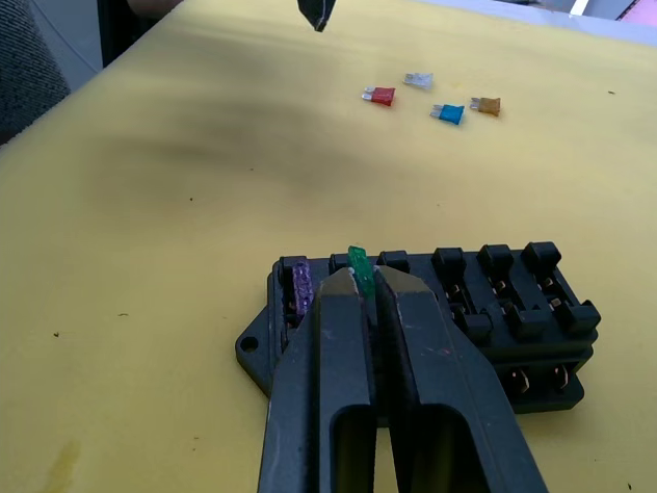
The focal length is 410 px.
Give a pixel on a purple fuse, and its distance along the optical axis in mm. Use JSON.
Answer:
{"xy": [300, 288], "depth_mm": 131}

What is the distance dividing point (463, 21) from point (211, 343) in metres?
0.41

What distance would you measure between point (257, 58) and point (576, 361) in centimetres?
26.3

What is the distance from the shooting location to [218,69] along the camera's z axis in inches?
10.45

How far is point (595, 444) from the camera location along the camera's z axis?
12.1cm

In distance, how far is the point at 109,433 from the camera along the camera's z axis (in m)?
0.11

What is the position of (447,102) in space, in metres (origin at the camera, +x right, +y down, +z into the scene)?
(0.080, -0.097, 0.272)

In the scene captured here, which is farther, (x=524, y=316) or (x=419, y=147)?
(x=419, y=147)

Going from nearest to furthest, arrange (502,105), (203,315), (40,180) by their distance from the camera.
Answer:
(203,315) < (40,180) < (502,105)

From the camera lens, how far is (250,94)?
247 millimetres

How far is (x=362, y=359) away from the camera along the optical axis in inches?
2.51

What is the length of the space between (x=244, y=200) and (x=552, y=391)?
13.6 centimetres

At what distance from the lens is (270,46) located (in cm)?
30.1

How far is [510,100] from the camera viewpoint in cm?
28.5

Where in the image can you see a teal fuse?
(360,261)

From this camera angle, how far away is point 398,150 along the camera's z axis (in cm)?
22.4

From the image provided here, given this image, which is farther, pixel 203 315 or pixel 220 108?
pixel 220 108

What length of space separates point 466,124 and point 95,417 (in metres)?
0.24

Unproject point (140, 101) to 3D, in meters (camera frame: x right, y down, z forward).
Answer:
(-0.105, -0.081, 0.227)
